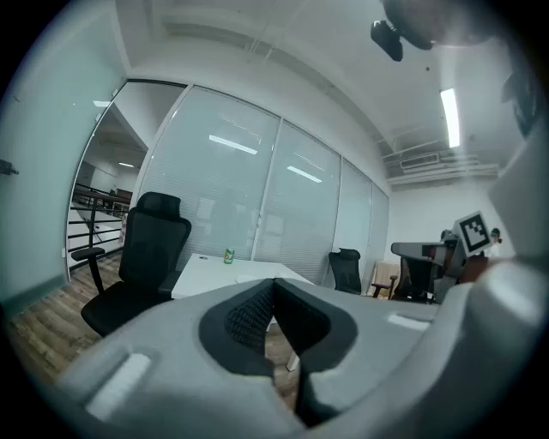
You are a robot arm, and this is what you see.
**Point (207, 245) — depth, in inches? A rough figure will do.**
40in.

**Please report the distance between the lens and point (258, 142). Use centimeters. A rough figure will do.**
122cm.

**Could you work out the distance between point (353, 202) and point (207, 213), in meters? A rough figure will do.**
2.08m.

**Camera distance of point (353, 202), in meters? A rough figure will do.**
1.93m.

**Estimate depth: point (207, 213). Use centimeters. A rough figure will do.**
102cm.

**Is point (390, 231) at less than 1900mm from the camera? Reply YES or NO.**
NO.

